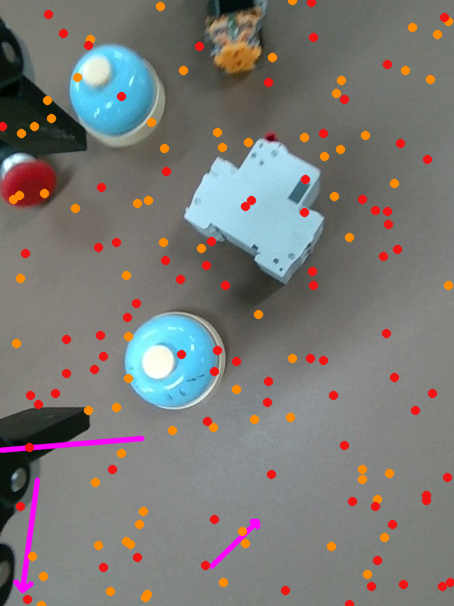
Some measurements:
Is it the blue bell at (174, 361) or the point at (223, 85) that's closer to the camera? The blue bell at (174, 361)
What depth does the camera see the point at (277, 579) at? Approximately 26.9 cm
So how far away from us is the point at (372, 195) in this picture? Approximately 28.0 cm
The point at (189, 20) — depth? Approximately 31.7 cm
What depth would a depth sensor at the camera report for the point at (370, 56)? Approximately 28.9 cm
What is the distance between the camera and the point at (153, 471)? Approximately 29.0 cm
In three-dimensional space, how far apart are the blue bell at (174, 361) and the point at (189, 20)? Approximately 24.9 cm
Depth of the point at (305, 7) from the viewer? Approximately 30.1 cm
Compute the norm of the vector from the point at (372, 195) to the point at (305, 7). Approximately 14.4 cm
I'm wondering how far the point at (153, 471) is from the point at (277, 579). Approximately 10.5 cm
